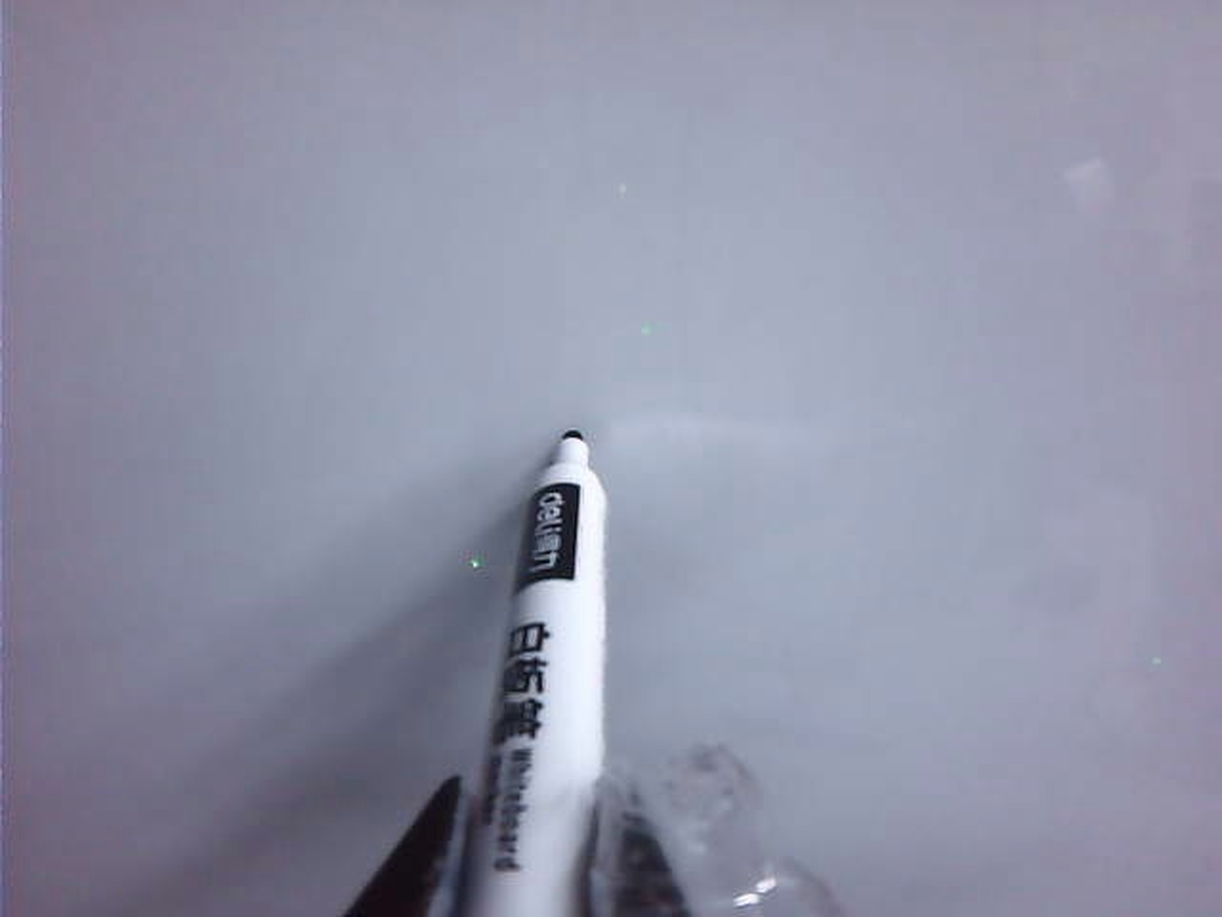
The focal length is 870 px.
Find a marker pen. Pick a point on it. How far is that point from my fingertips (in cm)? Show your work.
Where the fingertips would meet: at (540, 794), depth ~ 9.6 cm
Marker pen: at (531, 812), depth ~ 9.1 cm
Ahead = object depth - fingertip depth = 9.1 - 9.6 = -0.5 cm
Right of the fingertips ~ -0.1 cm
Down from the fingertips ~ 0.0 cm
Total distance = sqrt(ahead**2 + right**2 + down**2) = sqrt((-0.5)**2 + (-0.1)**2 + 0.0**2) = 0.5 cm
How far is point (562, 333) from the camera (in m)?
0.17
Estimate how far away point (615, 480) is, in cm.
17.3
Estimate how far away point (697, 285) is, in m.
0.16
